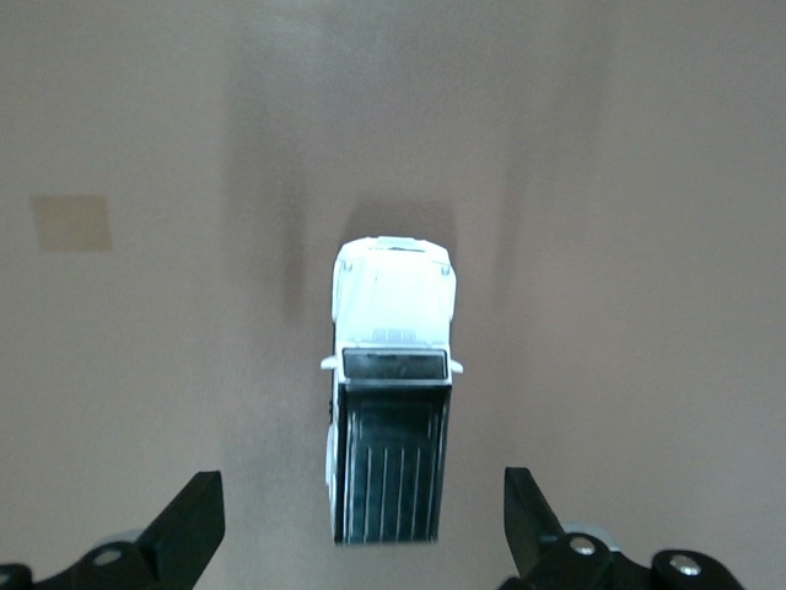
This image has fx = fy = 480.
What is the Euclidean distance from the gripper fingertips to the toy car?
Estimated at 4.1 centimetres.
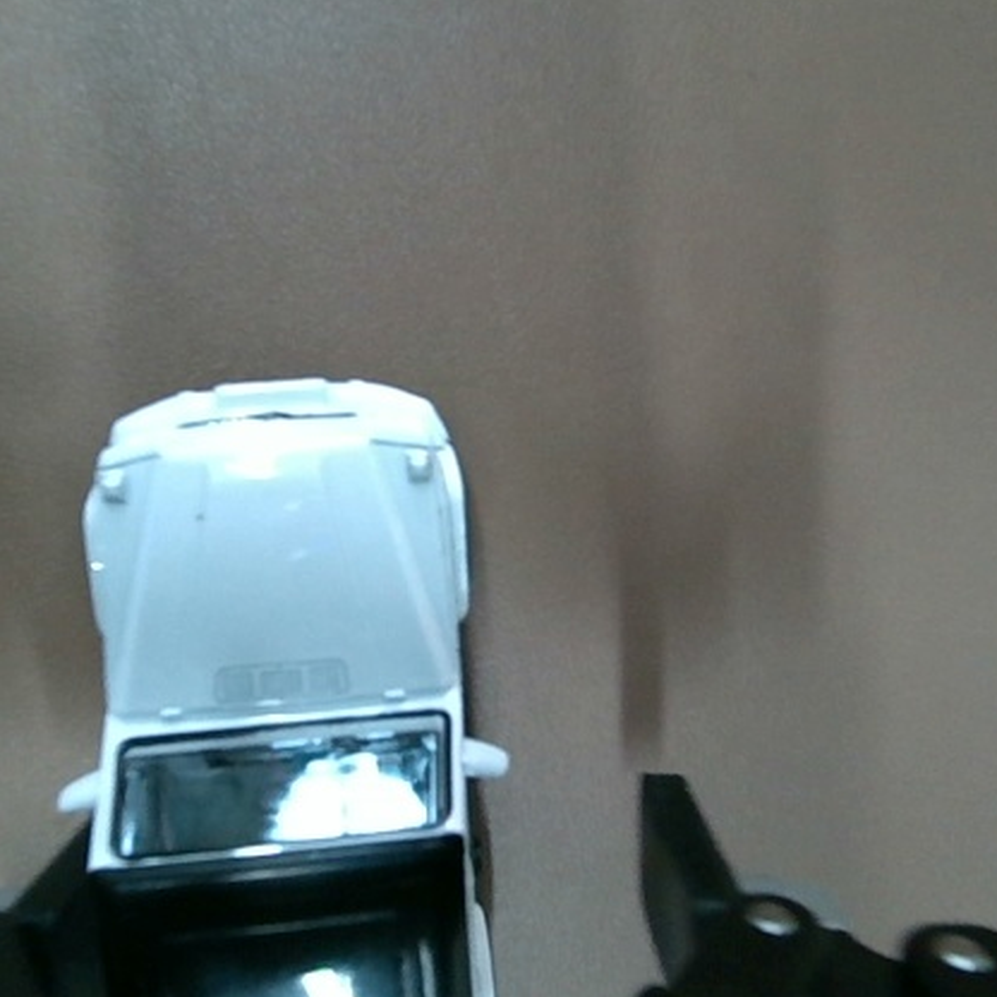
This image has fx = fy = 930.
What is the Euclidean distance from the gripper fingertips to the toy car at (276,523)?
Estimated at 6.6 centimetres.
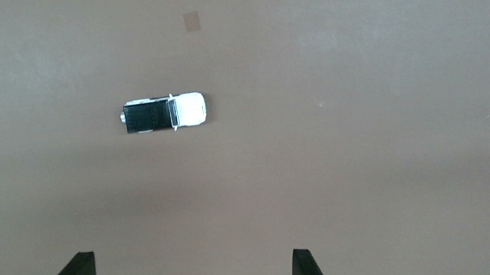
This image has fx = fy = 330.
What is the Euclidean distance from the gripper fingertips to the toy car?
Estimated at 37.9 centimetres.
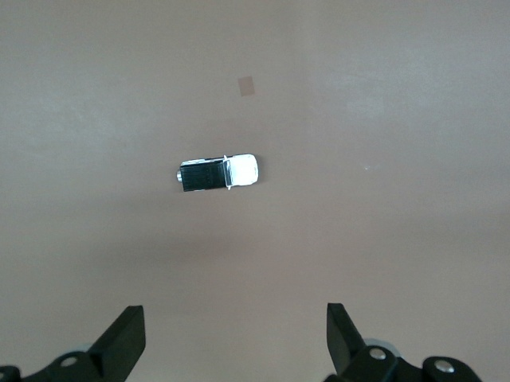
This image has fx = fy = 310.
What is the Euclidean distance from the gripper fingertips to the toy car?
Estimated at 36.6 centimetres.
